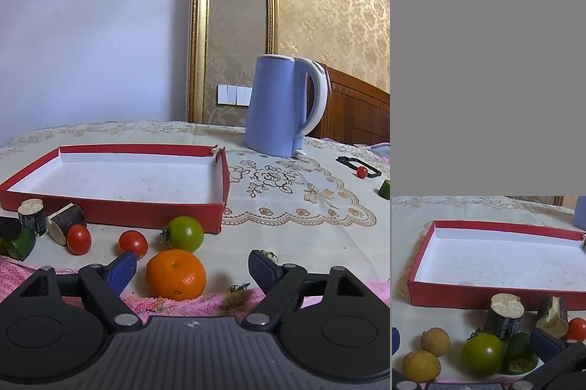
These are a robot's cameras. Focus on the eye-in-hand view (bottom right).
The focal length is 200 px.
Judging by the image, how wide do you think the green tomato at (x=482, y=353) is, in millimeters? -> Something like 33 millimeters.
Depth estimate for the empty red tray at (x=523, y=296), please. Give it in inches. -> It's about 7.9 inches away.
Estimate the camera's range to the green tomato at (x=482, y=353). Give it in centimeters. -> Its depth is about 14.4 centimeters.
